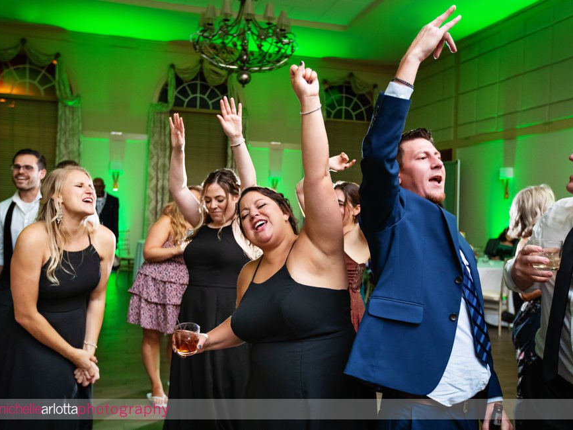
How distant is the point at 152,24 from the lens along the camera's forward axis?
33.6 feet

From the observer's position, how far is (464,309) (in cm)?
151

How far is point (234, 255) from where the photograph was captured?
2986 millimetres

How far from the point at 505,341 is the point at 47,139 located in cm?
941

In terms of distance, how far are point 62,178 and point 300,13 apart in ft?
27.0

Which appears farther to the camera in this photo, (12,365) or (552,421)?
(12,365)

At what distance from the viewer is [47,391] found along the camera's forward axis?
2251 millimetres

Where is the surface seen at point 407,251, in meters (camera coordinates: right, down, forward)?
(0.34, 0.10, 1.44)

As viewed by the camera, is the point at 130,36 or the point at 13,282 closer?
the point at 13,282

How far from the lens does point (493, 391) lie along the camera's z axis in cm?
156

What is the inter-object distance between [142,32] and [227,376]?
9462 millimetres

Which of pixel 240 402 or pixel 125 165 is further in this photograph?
pixel 125 165

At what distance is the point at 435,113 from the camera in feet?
37.8

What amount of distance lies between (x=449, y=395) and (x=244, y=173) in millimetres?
1585

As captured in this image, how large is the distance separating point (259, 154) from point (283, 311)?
10926mm

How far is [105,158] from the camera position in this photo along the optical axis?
36.9 feet

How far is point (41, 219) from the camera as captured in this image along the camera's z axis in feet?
7.54

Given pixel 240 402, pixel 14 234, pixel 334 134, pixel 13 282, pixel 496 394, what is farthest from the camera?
pixel 334 134

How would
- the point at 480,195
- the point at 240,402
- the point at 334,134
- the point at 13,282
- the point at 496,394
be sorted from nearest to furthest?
the point at 496,394
the point at 13,282
the point at 240,402
the point at 480,195
the point at 334,134

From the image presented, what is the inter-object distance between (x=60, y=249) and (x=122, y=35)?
994cm

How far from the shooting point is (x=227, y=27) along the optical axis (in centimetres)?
598

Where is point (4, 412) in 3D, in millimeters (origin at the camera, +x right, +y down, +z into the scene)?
(-1203, 841, 2193)

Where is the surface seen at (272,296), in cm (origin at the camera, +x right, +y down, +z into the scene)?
(-4, 25, 162)
